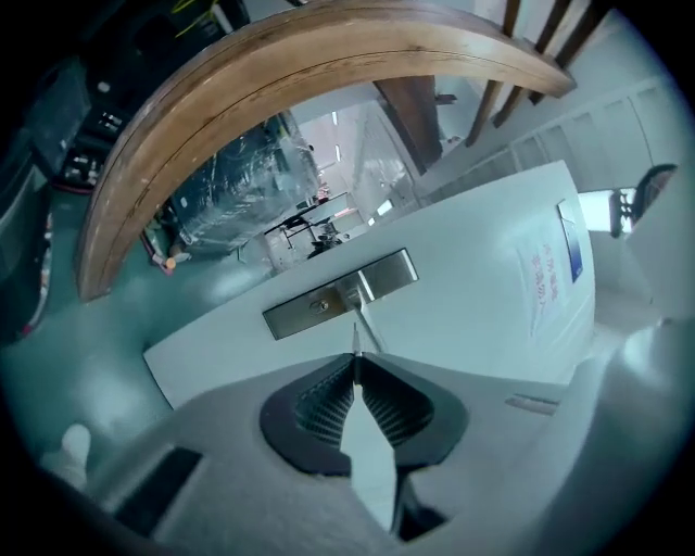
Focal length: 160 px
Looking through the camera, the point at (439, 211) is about 28 cm away.
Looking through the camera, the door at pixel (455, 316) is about 29 cm away.
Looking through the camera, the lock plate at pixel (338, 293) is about 29 cm away.
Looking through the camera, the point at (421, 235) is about 29 cm away.
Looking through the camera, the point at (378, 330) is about 30 cm away.
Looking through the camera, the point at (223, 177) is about 56 cm away.
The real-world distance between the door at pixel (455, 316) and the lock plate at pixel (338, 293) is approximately 24 cm.
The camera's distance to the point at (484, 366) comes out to 28 cm.
